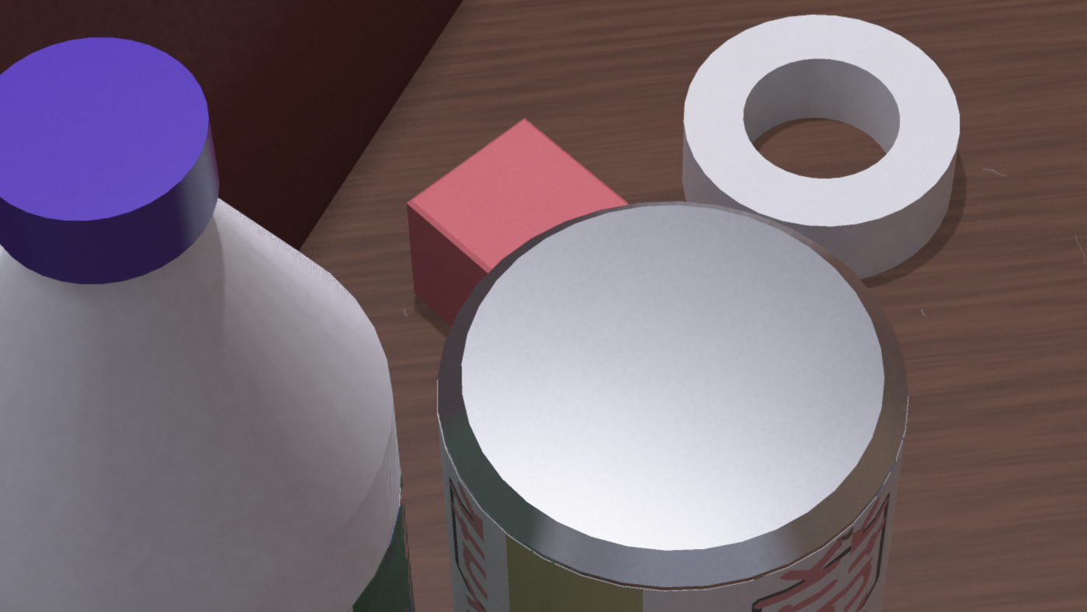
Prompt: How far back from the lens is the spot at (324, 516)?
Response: I'd say 42.5 centimetres.

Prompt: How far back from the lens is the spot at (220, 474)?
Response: I'd say 41.3 centimetres.

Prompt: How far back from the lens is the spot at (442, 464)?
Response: I'd say 49.4 centimetres.

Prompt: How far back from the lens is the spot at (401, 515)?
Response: I'd say 45.8 centimetres.

